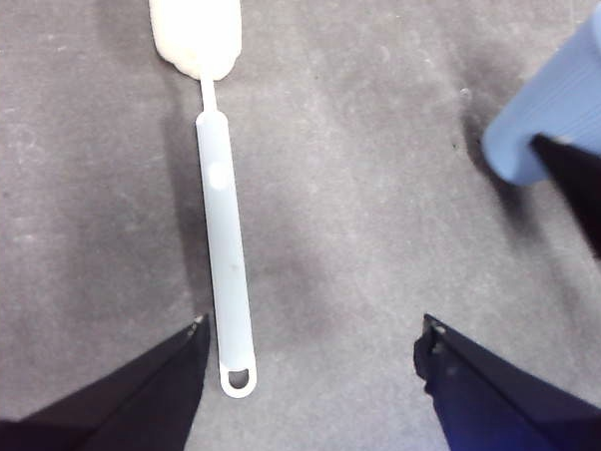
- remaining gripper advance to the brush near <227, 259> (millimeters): 119
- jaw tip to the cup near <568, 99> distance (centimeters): 23
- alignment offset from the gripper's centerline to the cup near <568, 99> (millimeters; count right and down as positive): (148, -56)
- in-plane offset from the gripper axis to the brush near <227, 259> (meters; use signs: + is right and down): (-0.05, 0.03)
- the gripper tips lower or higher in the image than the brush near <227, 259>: lower
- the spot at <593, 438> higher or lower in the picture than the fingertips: lower
